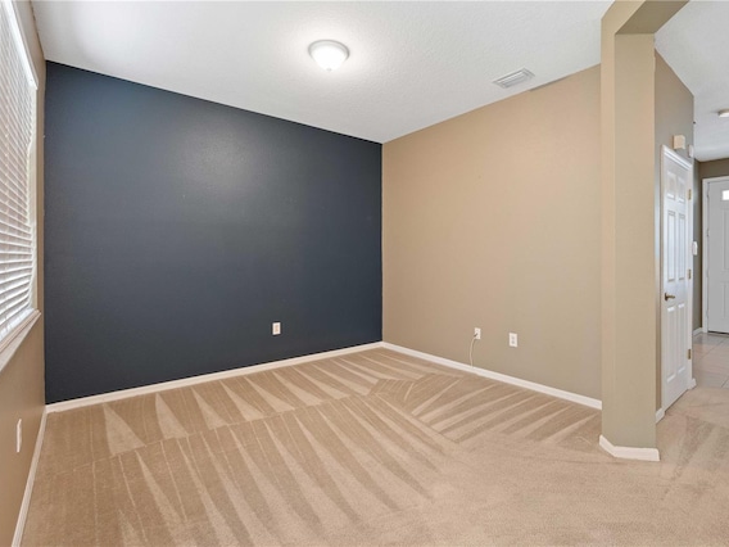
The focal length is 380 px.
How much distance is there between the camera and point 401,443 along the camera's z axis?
2.40 m

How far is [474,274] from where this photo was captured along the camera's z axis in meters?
3.81

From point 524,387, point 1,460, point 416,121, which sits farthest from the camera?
point 416,121

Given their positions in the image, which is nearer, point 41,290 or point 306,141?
point 41,290

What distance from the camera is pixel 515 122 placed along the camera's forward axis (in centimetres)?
336

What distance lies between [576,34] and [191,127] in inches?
126

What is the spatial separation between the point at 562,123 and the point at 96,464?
399cm

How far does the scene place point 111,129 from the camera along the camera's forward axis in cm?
318

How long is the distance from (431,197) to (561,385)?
7.60ft

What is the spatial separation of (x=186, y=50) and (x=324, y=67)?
3.21ft

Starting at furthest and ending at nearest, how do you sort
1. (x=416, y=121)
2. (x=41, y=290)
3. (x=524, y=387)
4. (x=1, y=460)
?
1. (x=416, y=121)
2. (x=524, y=387)
3. (x=41, y=290)
4. (x=1, y=460)

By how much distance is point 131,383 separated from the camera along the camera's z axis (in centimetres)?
329

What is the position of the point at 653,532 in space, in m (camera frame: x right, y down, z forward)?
(1.26, 1.12, 1.58)

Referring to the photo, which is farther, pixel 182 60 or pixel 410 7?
pixel 182 60

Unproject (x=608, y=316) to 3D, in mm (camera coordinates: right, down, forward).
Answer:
(1494, 262, 2233)

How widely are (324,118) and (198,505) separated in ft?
11.6

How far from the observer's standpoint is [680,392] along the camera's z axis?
3.08 metres

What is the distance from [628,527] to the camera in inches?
63.7

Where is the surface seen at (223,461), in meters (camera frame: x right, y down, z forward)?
(-0.81, 1.09, 2.24)

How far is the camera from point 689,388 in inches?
127

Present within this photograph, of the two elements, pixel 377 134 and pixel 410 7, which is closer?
pixel 410 7

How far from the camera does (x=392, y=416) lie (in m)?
2.81

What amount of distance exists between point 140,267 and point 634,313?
3718 millimetres
